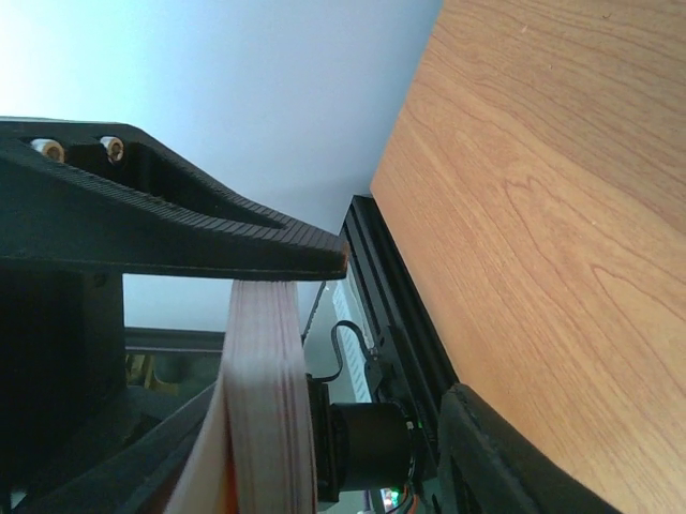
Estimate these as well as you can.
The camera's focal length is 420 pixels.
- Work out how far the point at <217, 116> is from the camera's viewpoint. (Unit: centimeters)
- 44.6 cm
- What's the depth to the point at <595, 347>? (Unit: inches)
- 7.6 in
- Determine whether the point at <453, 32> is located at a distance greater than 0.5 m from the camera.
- no
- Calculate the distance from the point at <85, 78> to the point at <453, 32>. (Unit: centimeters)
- 34.6 cm
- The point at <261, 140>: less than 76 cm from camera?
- yes
